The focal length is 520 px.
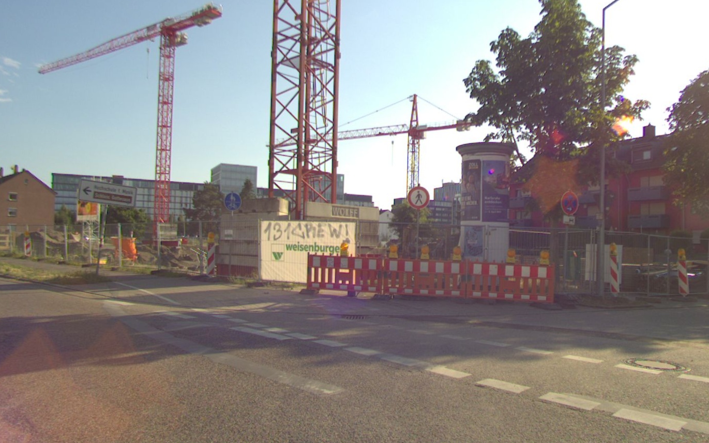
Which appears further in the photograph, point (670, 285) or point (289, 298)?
point (670, 285)

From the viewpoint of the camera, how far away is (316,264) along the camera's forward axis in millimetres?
14107

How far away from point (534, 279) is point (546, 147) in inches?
163

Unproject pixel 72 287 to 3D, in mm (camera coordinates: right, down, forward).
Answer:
(-8069, 1832, 15412)

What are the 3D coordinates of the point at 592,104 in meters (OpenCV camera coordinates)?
(7.35, -3.53, 15.48)

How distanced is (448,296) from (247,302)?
17.2 ft

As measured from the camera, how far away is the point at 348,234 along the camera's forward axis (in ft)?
46.5

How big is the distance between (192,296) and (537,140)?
35.2 feet

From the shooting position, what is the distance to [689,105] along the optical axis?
70.4ft

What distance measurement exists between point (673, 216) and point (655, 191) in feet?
9.98

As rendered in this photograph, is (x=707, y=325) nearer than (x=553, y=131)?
Yes

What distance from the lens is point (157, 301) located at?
12.3 m

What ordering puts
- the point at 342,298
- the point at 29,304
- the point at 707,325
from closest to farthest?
the point at 707,325, the point at 29,304, the point at 342,298

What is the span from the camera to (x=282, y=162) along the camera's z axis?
22.2 meters

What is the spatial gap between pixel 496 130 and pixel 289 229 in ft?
23.8

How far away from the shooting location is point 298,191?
2027 centimetres

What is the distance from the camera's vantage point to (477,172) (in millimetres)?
13883

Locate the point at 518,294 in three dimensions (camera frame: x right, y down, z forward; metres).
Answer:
(4.13, 1.79, 12.76)

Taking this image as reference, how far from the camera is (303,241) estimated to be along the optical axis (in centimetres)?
1492

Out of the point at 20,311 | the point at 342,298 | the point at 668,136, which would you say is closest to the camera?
the point at 20,311

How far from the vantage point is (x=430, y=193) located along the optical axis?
13416 mm

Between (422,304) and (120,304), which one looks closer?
(120,304)

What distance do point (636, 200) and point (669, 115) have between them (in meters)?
33.6
